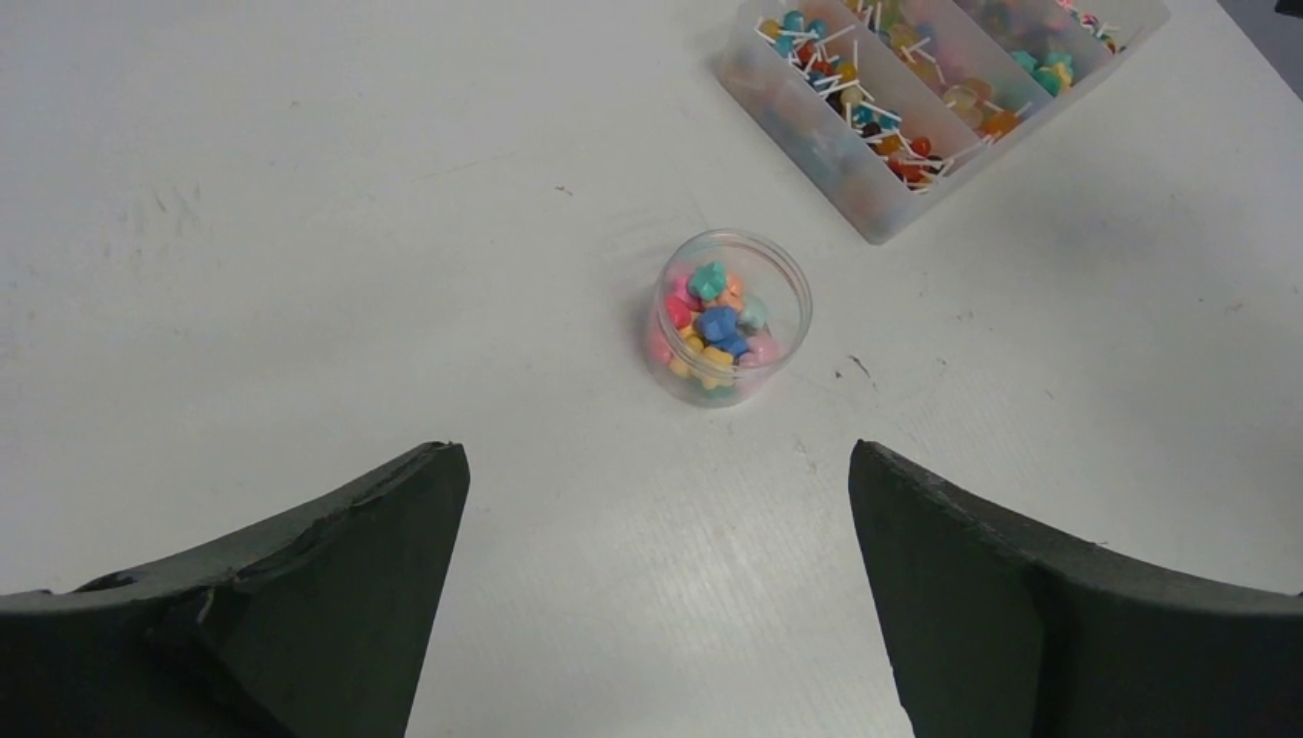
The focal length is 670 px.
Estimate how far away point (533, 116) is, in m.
0.440
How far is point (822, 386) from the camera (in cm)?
40.2
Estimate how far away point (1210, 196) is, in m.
0.498
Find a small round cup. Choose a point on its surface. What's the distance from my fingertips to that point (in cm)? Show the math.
Where the fingertips would meet: at (653, 459), depth ≈ 14.9 cm
Small round cup: at (707, 383), depth ≈ 36.2 cm
Forward = object depth - fingertip depth = 36.2 - 14.9 = 21.3 cm
Right of the fingertips ≈ 2.7 cm
Down from the fingertips ≈ -1.4 cm
Distance = sqrt(forward^2 + right^2 + down^2) = sqrt(21.3^2 + 2.7^2 + (-1.4)^2) = 21.5 cm
